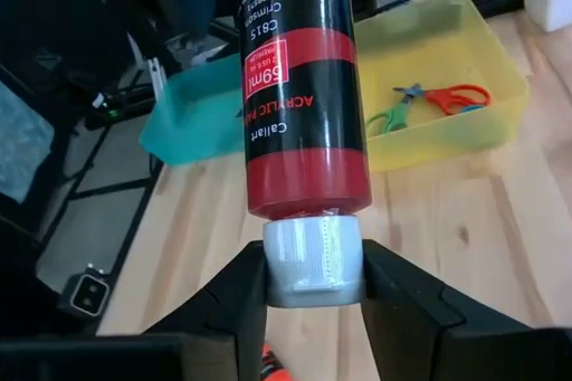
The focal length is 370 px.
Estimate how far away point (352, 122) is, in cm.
9.3
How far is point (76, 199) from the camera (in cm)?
234.4
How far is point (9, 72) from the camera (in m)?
2.29
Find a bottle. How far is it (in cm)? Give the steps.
Location: (305, 144)
Opposite edges: (246, 155), (364, 148)
Size in the image = sqrt((364 - 246)^2 + (155 - 148)^2) = 118 px
True size ≈ 3.0 cm
Distance from the camera = focal length * true size / size in the image = 370 * 3.0 / 118 = 9.4 cm
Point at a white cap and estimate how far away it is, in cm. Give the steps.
Location: (313, 245)
Opposite edges: (268, 264), (362, 258)
Size in the image = sqrt((362 - 268)^2 + (264 - 258)^2) = 94 px
True size ≈ 2.3 cm
Distance from the camera = focal length * true size / size in the image = 370 * 2.3 / 94 = 9.1 cm
